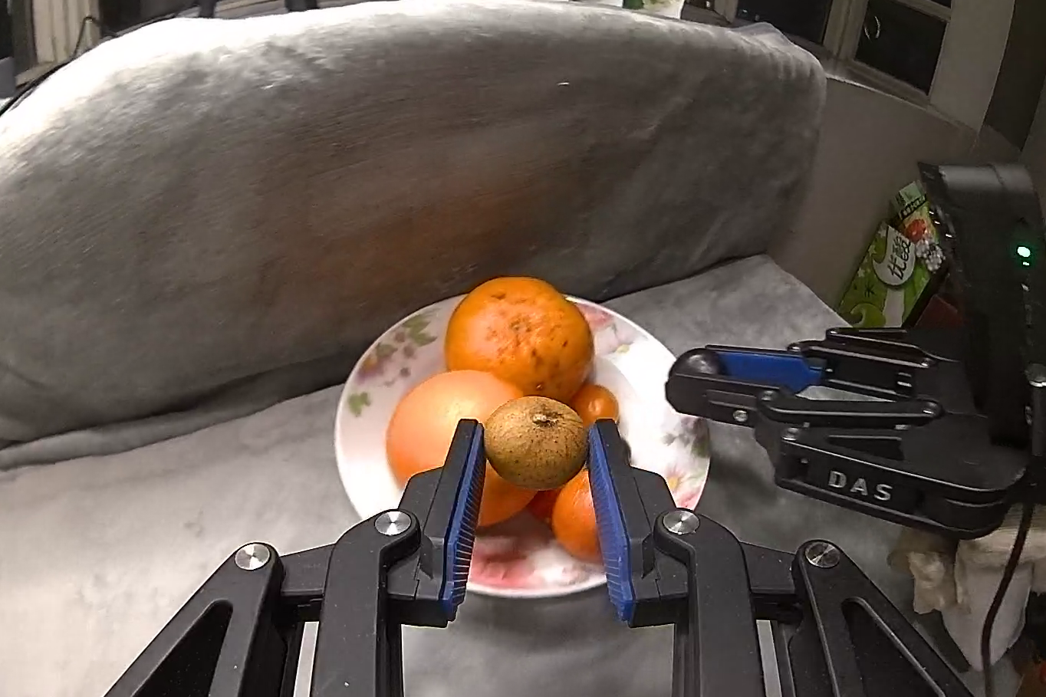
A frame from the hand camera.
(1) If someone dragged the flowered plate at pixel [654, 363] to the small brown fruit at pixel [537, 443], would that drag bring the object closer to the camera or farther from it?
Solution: Closer.
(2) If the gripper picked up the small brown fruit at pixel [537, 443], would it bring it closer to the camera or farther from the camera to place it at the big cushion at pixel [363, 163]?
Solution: Farther.
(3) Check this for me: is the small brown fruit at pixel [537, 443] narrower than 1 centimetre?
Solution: No.
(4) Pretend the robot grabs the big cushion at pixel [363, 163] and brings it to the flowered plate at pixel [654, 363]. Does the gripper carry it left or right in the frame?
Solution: Right.
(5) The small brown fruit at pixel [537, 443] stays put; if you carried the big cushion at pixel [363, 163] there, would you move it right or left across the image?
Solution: Right.
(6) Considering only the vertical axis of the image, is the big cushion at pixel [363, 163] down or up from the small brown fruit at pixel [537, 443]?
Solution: Up.
